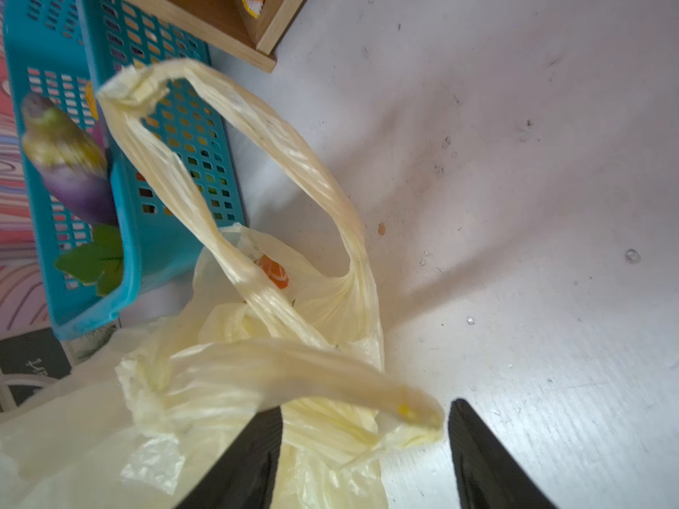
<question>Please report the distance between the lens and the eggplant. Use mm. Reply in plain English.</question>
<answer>Close to 145 millimetres.</answer>
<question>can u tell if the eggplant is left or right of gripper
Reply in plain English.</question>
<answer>That's left.</answer>
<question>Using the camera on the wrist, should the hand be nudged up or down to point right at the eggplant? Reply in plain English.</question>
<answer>Camera frame says up.</answer>
